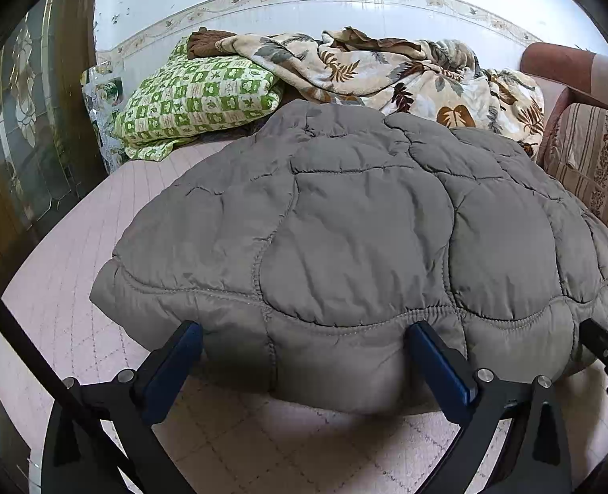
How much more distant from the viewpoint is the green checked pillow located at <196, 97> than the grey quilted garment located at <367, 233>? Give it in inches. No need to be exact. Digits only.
14
